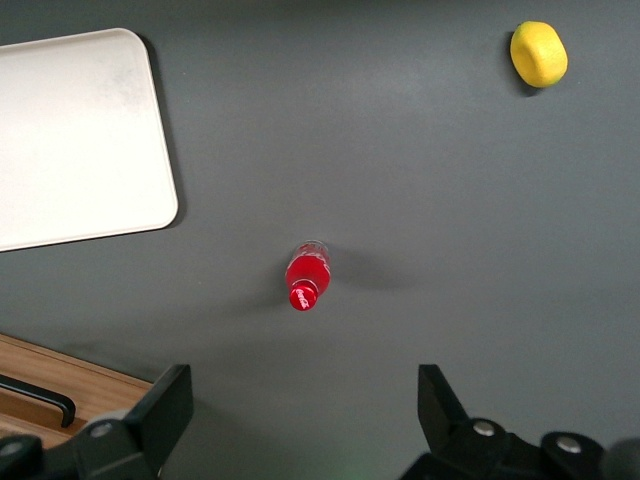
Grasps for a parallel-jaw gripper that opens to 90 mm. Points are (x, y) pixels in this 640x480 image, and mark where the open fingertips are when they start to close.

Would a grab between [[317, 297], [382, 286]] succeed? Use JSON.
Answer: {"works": false, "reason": "finger_hits_object"}

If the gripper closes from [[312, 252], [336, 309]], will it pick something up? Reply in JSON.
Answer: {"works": false, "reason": "slips"}

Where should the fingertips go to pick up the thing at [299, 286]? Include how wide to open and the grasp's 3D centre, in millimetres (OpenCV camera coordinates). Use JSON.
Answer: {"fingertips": [[279, 279], [332, 288]], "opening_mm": 56, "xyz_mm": [-19, 46, 406]}

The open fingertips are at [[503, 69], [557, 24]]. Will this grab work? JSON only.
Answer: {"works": true}

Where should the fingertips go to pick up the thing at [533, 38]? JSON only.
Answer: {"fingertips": [[531, 93], [538, 18]]}

